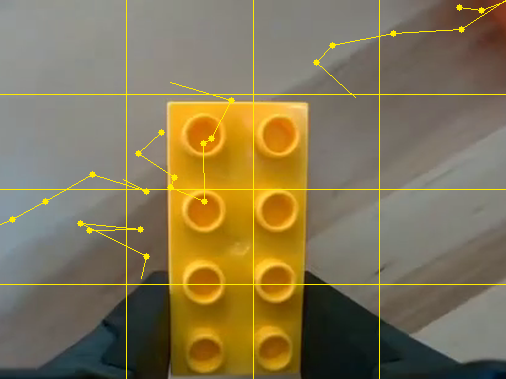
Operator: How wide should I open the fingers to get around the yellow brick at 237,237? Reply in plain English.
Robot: My estimate is 31 mm.
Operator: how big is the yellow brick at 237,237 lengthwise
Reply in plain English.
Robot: It's about 62 mm long.
